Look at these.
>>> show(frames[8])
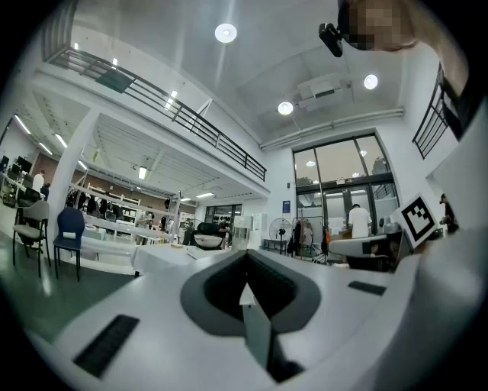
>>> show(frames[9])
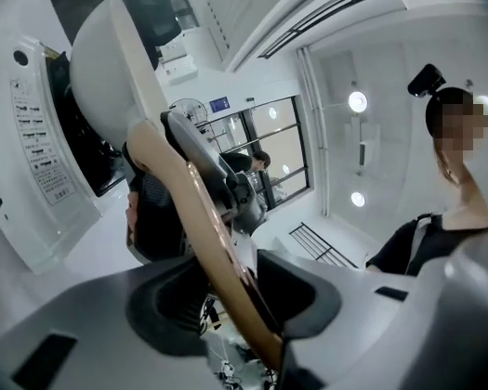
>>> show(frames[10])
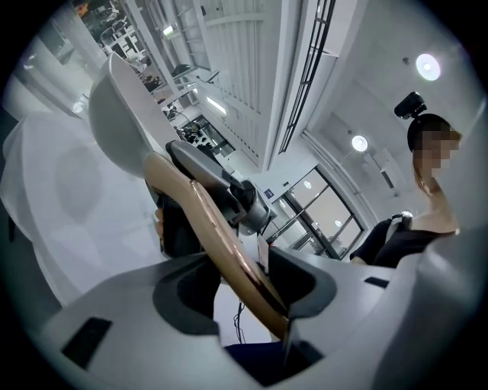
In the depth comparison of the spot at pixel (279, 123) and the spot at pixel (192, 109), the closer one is the spot at pixel (279, 123).
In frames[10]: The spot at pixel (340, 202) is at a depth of 13.1 feet.
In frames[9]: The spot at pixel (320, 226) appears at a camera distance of 18.4 feet.
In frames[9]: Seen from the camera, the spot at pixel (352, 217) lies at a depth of 16.1 feet.
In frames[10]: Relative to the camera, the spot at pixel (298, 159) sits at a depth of 13.8 feet.
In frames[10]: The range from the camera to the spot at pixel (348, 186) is 12.0 feet.
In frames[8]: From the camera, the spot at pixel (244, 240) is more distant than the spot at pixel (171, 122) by 7.9 feet.
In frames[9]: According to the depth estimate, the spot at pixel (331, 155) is 15.2 feet from the camera.
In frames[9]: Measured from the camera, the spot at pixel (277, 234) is 18.6 feet away.
